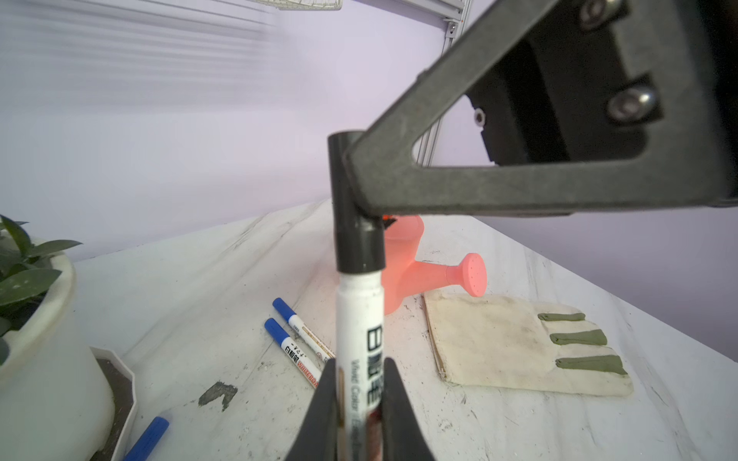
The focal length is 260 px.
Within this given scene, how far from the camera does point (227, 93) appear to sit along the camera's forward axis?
14.98 inches

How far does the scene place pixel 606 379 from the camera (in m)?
0.309

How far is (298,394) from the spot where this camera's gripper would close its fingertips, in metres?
0.205

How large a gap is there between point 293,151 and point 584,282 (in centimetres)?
58.2

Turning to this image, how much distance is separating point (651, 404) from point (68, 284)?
0.558 metres

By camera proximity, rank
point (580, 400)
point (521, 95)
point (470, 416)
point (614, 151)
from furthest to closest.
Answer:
point (580, 400), point (470, 416), point (521, 95), point (614, 151)

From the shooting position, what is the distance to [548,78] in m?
0.070

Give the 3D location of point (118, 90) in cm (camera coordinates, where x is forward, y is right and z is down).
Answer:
(30.9, -29.1, -15.2)

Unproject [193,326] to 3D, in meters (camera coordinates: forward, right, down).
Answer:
(0.300, -0.195, 0.108)

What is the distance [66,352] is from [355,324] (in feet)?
0.698

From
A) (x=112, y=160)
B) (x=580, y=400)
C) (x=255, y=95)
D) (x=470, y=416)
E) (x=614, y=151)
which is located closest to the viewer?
(x=614, y=151)

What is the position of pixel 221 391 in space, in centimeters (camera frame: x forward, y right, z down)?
(25.1, -13.6, 14.9)

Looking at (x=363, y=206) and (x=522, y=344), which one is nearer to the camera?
(x=363, y=206)

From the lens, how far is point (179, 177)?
1.275 ft

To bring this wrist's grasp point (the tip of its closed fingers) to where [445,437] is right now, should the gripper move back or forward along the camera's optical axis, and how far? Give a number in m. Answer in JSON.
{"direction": "forward", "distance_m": 0.152}

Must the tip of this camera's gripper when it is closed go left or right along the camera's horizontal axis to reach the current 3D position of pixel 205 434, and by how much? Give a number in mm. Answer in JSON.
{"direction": "left", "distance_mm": 134}

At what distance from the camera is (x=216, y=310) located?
12.66 inches

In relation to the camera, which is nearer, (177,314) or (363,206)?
(363,206)

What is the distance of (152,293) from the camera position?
0.328 m

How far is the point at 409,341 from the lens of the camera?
32.5cm

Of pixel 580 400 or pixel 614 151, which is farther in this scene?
pixel 580 400

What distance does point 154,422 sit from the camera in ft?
0.708

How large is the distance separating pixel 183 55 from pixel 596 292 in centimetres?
72.0

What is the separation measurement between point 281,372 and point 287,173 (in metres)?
0.336

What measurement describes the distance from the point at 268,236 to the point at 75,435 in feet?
0.989

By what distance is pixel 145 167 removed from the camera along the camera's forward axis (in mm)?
358

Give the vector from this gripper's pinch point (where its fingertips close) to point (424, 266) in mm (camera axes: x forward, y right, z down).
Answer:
(211, 74, -8)
